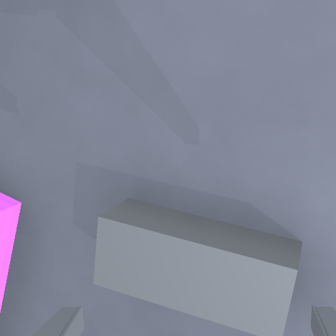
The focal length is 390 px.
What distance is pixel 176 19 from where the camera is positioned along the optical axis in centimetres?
23.8

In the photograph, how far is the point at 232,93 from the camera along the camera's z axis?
23.4cm

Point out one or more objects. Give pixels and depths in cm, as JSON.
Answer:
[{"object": "block", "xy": [198, 266], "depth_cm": 22.5}]

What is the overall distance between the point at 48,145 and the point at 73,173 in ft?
0.09

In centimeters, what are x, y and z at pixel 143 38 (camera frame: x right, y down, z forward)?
(-1.5, -8.0, 24.8)

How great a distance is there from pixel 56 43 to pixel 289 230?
0.20 m

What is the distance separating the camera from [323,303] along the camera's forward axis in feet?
0.79

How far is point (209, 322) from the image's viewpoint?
0.906 ft

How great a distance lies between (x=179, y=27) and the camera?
238mm

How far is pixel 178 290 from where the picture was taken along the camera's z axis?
23.4 cm

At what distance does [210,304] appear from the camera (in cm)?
22.8

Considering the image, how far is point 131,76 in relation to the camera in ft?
0.84

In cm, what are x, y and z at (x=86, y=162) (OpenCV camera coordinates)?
(-5.7, -0.4, 28.5)
